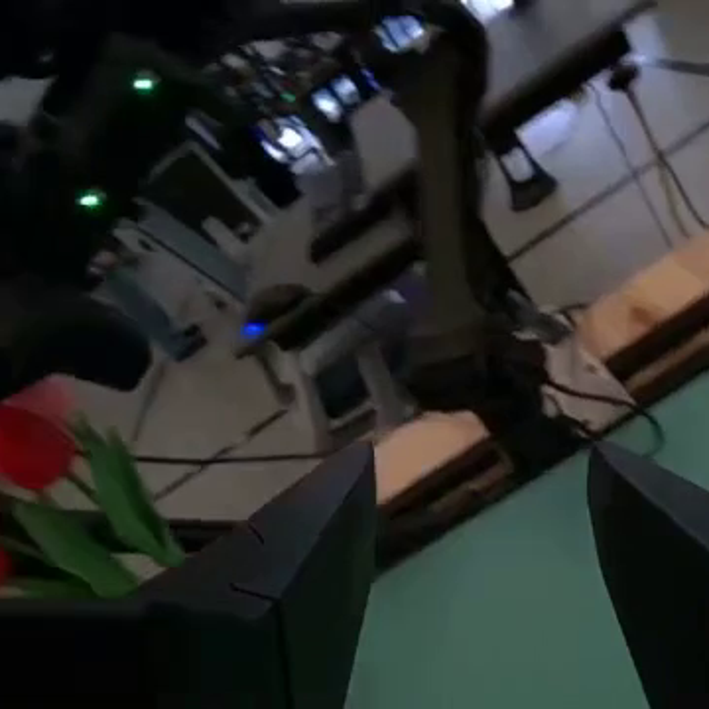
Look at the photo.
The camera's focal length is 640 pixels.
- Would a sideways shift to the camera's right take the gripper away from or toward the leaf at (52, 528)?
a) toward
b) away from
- b) away from
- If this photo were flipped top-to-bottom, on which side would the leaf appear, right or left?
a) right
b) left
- b) left
